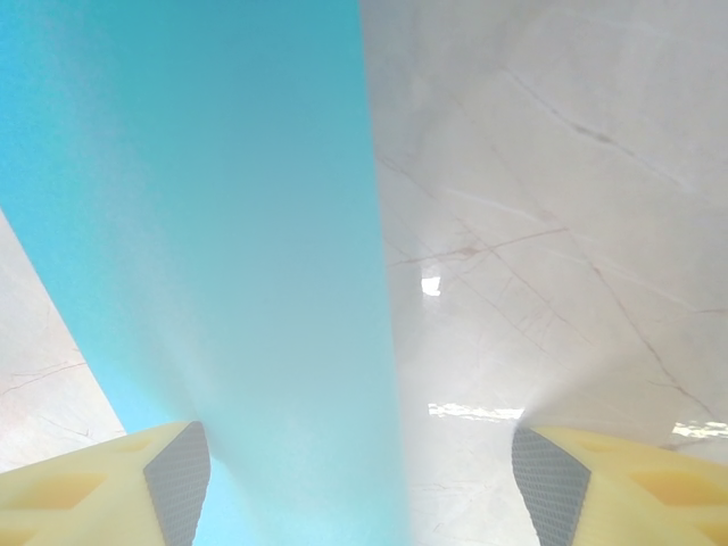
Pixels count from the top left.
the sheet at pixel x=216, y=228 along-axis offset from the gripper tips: 0.5 cm
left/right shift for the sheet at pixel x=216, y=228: Left 2.6 cm
